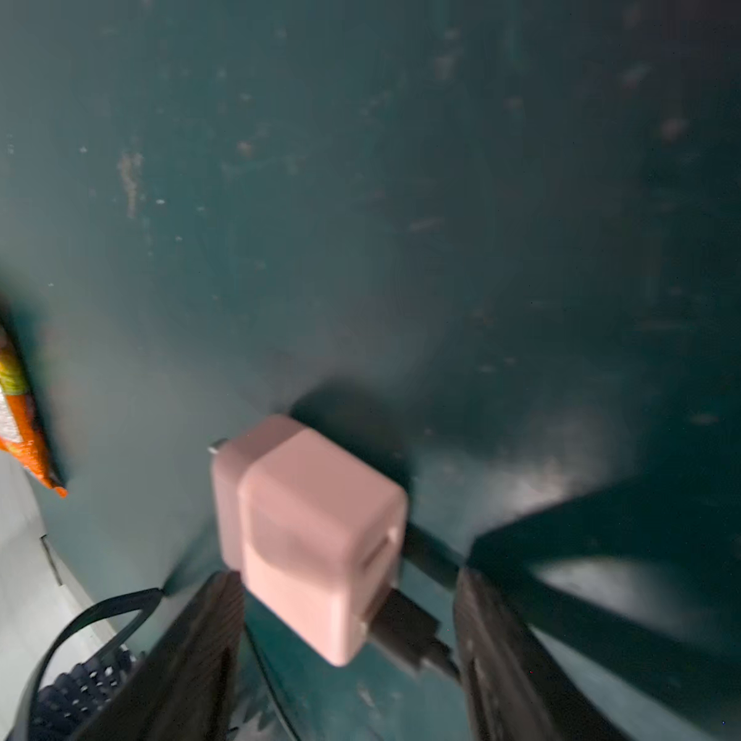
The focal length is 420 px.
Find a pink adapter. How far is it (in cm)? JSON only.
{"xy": [310, 513], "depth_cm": 9.0}
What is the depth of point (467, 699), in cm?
9.1
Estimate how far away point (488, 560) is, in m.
0.10
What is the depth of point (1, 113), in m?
0.20
